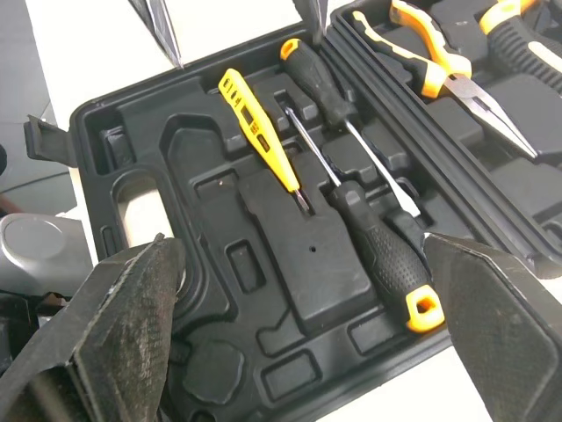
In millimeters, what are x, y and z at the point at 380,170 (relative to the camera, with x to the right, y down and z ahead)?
(57, -24, 195)

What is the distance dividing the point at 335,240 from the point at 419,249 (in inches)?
1.58

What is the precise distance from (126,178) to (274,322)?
0.393 feet

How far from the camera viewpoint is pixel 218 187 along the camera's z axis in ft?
0.675

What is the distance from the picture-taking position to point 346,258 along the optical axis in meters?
0.168

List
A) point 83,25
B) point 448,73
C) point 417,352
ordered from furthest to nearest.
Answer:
point 83,25 > point 448,73 > point 417,352

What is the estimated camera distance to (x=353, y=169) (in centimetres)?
19.4

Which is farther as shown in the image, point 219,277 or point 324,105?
point 324,105

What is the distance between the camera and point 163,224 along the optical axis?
198 millimetres

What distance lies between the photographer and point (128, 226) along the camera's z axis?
0.198m

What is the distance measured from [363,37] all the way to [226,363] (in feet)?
0.739

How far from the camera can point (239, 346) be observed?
15.8cm

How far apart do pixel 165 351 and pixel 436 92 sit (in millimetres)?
212

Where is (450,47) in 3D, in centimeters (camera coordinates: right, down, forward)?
(11.4, -11.1, 22.7)

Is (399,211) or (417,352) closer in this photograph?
(417,352)

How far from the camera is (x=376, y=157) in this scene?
199 mm

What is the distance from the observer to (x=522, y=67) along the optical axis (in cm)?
21.8

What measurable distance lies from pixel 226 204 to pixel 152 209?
0.151ft

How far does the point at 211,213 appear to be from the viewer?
0.630 ft

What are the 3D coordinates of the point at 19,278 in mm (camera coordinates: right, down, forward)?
(-256, 63, 337)

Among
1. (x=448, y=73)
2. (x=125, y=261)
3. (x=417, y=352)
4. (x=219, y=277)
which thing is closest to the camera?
(x=125, y=261)

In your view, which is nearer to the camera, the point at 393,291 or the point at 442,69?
the point at 393,291

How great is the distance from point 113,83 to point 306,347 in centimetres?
24.0
